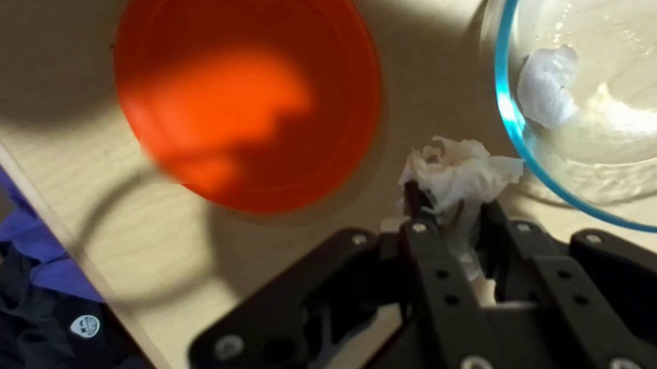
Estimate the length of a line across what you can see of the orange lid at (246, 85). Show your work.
Physical span ≈ 15.7 cm
Endpoints: (116, 85), (379, 85)
Apparent span = 379 − 116 = 263 px
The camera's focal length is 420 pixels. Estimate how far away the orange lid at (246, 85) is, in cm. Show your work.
Distance = focal length × physical span ÷ apparent span = 420 × 15.7 ÷ 263 = 25.1 cm
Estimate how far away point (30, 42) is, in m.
0.256
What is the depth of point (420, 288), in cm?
9.3
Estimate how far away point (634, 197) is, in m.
0.249
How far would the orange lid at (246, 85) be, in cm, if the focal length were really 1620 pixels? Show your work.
Distance = focal length × physical span ÷ apparent span = 1620 × 15.7 ÷ 263 = 96.7 cm
